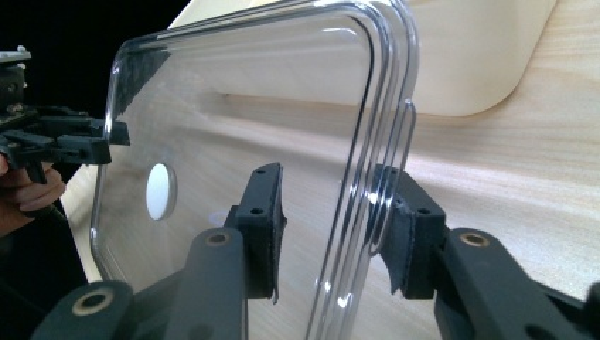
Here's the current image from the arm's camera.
1. Could you estimate how far pixel x=290, y=211 is from the camera?
Approx. 7.4 inches
2. Who's closer to the camera, pixel x=290, y=312 or pixel x=446, y=308?
Pixel x=446, y=308
3. Is the camera more than 8 inches away from pixel x=515, y=169? Reply YES or NO.
NO
4. Can you tell if pixel x=545, y=206 is closer to the camera than pixel x=241, y=156? Reply YES or NO.
YES
